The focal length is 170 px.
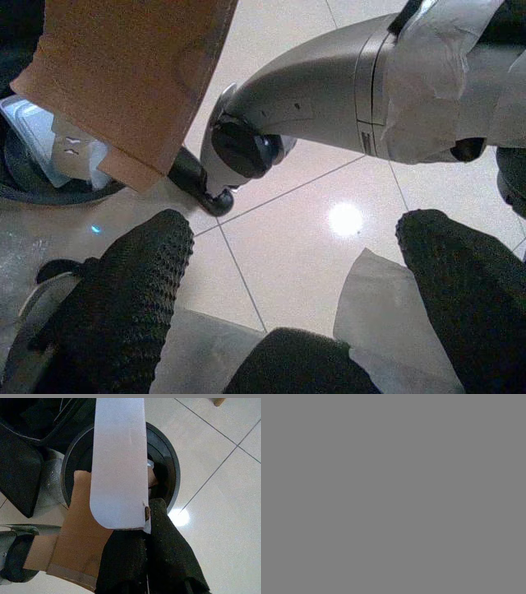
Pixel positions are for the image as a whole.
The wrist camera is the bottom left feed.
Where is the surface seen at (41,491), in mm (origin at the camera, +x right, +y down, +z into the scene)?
(-312, -10, 578)

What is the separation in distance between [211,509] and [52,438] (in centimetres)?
52.0

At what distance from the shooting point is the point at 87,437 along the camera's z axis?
33.7cm

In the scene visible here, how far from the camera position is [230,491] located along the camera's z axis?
553 mm

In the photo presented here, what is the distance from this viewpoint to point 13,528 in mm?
312

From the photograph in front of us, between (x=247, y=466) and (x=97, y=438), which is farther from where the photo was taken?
(x=247, y=466)

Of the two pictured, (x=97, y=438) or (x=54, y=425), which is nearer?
(x=97, y=438)

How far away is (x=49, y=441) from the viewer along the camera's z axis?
372 mm

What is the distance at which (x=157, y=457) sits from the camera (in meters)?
0.45

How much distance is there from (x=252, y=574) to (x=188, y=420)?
0.55 m

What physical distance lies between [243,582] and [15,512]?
835 mm

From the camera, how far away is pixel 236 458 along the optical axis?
1.832 ft

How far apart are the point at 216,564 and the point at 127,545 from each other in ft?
2.00

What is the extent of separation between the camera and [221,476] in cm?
56.2

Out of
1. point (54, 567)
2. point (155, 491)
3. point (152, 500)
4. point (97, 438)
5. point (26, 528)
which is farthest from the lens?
point (155, 491)

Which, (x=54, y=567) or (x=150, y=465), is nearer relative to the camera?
(x=54, y=567)

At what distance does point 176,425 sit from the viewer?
0.58 metres

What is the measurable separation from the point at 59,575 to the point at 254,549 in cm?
59.8

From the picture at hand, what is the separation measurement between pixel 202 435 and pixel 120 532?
0.61 metres

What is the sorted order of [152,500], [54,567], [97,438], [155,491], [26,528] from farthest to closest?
1. [155,491]
2. [26,528]
3. [54,567]
4. [152,500]
5. [97,438]

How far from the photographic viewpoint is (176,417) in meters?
0.58

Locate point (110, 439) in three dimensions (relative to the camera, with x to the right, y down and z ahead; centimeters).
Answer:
(-0.8, -2.2, 6.7)

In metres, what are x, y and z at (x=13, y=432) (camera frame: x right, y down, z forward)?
(-0.245, -0.128, 0.345)
